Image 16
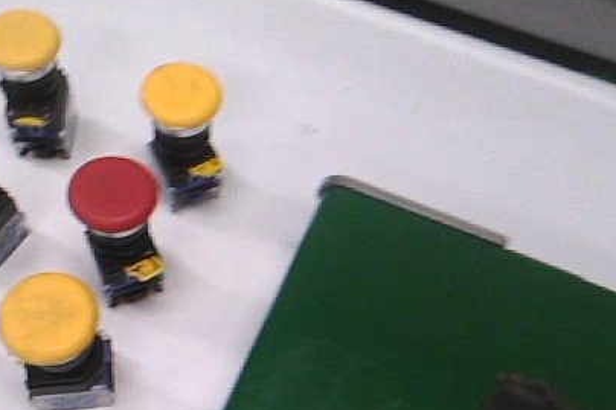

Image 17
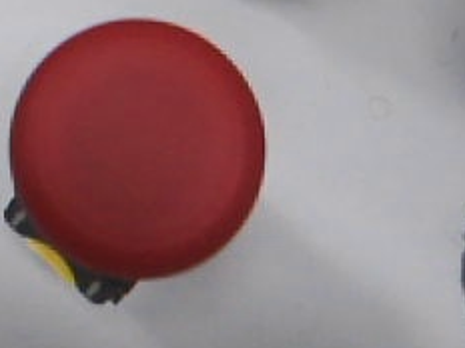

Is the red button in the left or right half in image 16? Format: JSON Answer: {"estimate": "left"}
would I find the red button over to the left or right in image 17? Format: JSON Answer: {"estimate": "left"}
